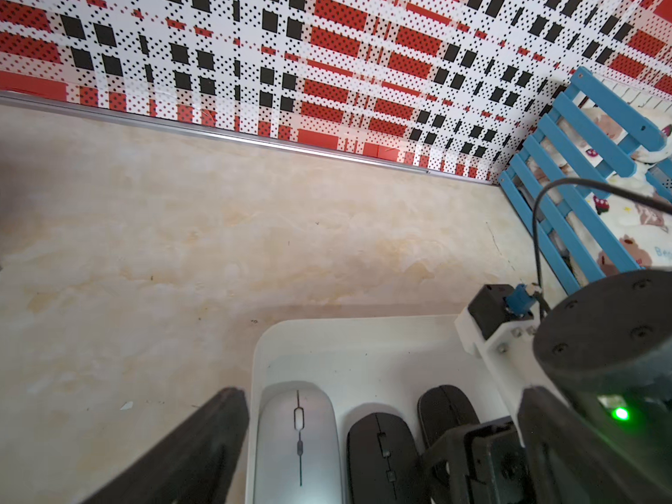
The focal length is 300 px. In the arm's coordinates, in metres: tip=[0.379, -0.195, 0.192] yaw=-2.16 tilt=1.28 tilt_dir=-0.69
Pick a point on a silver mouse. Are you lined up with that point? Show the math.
Silver mouse: at (296, 478)
Spot straight below the gripper: (303, 486)
Gap right in the picture: about -0.005 m
Gap up in the picture: about 0.004 m
Picture right, in the arm's axes = (cos(yaw), sin(yaw)) = (cos(-2.16), sin(-2.16)) = (-0.556, -0.831)
Picture up, in the arm's axes = (-sin(yaw), cos(yaw)) = (0.831, -0.556)
Move = gap right * picture right + gap up * picture up = -0.005 * (-0.556, -0.831) + 0.004 * (0.831, -0.556) = (0.006, 0.002) m
Target = tip + move = (0.379, -0.195) + (0.006, 0.002) = (0.385, -0.193) m
Distance to move = sqrt(0.006^2 + 0.002^2) = 0.006 m
Lined up (within 0.02 m)? 0.006 < 0.02, so yes
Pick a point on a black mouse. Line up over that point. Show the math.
Black mouse: at (385, 475)
Spot straight below the gripper: (303, 486)
Gap right in the picture: about 0.056 m
Gap up in the picture: about 0.008 m
Picture right, in the arm's axes = (cos(yaw), sin(yaw)) = (cos(-2.16), sin(-2.16)) = (-0.556, -0.831)
Picture up, in the arm's axes = (-sin(yaw), cos(yaw)) = (0.831, -0.556)
Move = gap right * picture right + gap up * picture up = 0.056 * (-0.556, -0.831) + 0.008 * (0.831, -0.556) = (-0.024, -0.051) m
Target = tip + move = (0.379, -0.195) + (-0.024, -0.051) = (0.355, -0.246) m
Distance to move = sqrt((-0.024)^2 + (-0.051)^2) = 0.056 m
Already lined up (within 0.02 m)? 0.056 >= 0.02, so no
